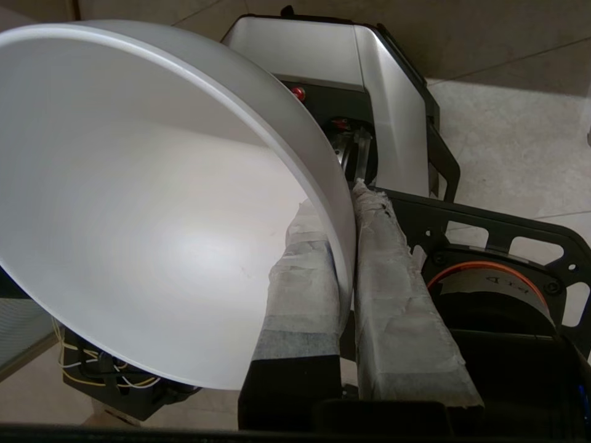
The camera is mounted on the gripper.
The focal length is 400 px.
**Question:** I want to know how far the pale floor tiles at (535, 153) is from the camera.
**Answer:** 790 mm

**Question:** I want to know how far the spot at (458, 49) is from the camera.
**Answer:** 780 mm

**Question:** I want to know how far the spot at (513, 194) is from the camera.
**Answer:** 841 mm

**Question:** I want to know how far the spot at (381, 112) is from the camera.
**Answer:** 658 mm

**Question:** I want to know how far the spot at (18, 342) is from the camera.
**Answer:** 1426 mm

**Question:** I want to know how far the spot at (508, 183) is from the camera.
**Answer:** 836 mm

